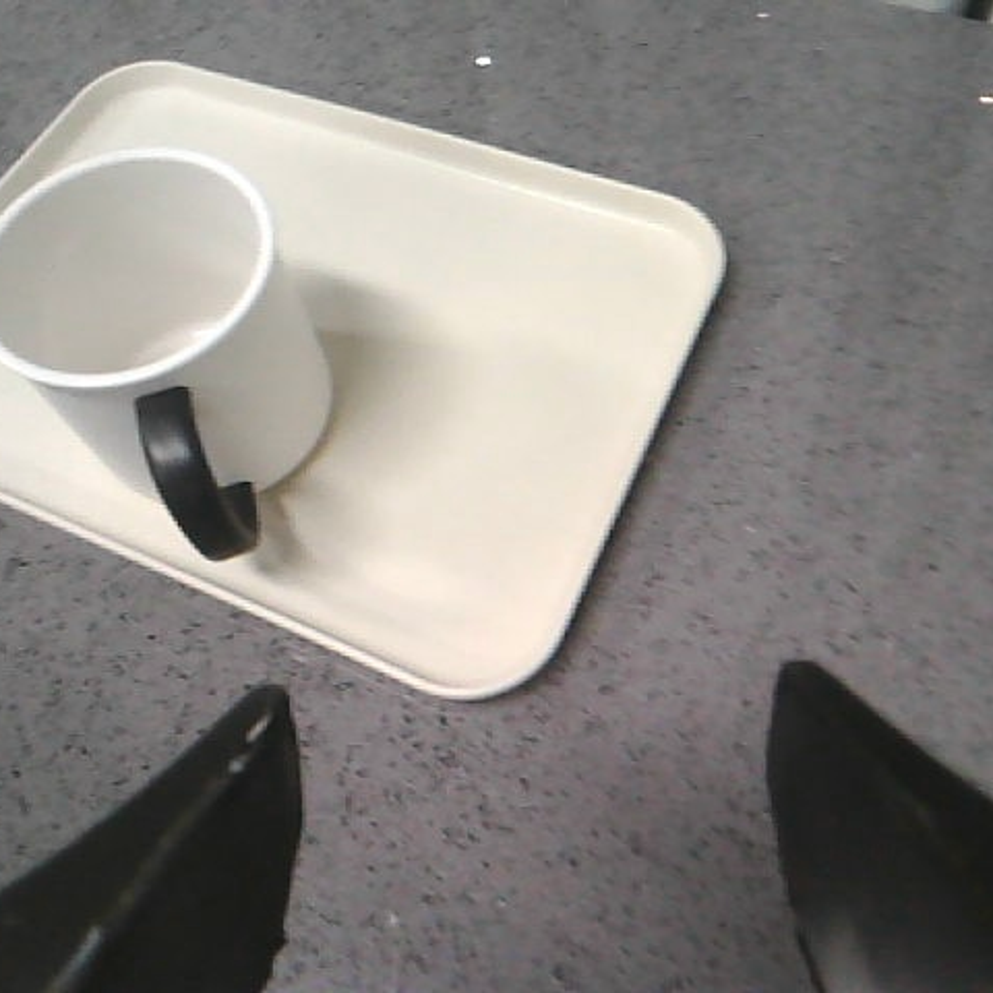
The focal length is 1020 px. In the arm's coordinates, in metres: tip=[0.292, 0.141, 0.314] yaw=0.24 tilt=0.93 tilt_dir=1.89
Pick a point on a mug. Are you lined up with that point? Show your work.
Mug: at (129, 288)
Where the gripper would land if lowered straight down: (625, 970)
Error right in the image ≈ -0.165 m
Error up in the image ≈ 0.223 m
Image right, in the arm's axes = (cos(yaw), sin(yaw)) = (cos(0.24), sin(0.24)) = (0.971, 0.238)
Image up, in the arm's axes = (-sin(yaw), cos(yaw)) = (-0.238, 0.971)
Move = error right × image right + error up × image up = -0.165 × (0.971, 0.238) + 0.223 × (-0.238, 0.971) = (-0.213, 0.177) m
Target = tip + move = (0.292, 0.141) + (-0.213, 0.177) = (0.079, 0.318) m
Distance to move = √((-0.213)² + 0.177²) = 0.277 m
Lined up (within 0.02 m)? 0.277 ≥ 0.02, so no
